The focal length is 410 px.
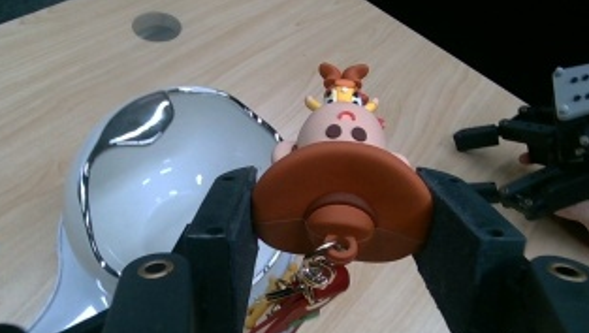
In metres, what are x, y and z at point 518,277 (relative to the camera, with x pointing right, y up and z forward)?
(0.040, -0.020, 0.072)

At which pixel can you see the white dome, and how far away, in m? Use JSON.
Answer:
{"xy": [151, 172], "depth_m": 0.277}

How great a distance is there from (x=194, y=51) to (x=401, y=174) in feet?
1.229

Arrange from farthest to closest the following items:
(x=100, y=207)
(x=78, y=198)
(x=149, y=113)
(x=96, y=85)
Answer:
(x=96, y=85) → (x=100, y=207) → (x=149, y=113) → (x=78, y=198)

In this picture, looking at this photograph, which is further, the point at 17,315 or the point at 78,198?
the point at 17,315

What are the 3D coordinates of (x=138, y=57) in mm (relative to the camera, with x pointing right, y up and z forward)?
(-153, 107, 401)

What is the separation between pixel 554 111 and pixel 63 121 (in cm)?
42.3

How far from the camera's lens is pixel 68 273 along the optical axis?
0.260 meters

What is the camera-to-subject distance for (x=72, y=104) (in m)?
0.353

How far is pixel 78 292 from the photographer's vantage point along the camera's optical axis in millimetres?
255

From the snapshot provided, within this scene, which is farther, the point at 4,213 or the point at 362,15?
the point at 362,15

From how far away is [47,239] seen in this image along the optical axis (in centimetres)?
28.3

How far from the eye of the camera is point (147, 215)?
28.4cm

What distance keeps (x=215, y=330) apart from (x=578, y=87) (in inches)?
13.04

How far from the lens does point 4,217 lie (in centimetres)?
28.6

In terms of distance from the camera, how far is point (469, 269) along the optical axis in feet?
0.247

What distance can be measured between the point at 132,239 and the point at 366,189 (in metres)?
0.224

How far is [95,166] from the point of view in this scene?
204 mm
